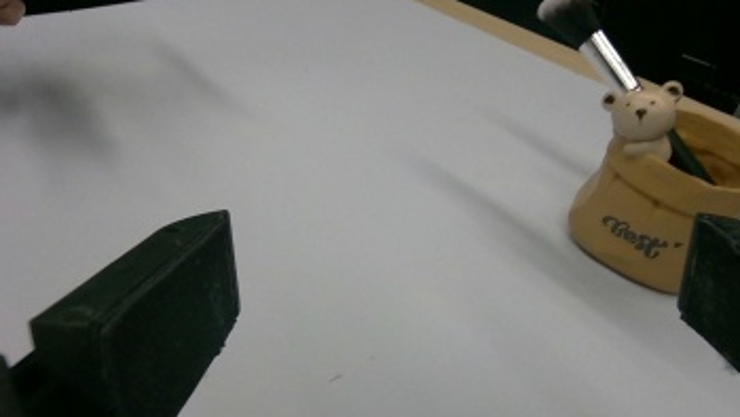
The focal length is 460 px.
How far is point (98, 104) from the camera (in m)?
0.359
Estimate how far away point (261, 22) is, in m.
0.513
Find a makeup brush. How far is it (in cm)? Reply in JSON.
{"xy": [565, 13], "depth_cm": 24.5}
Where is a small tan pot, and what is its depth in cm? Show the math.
Position in the image: (641, 200)
Edge pixels: (603, 264), (727, 128)
Size in pixels = sqrt((727 - 603)^2 + (264 - 128)^2) = 184 px
Actual size: about 9.8 cm
Depth = focal length * actual size / size in pixels = 460 * 9.8 / 184 = 24.5 cm
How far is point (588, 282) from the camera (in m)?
0.258
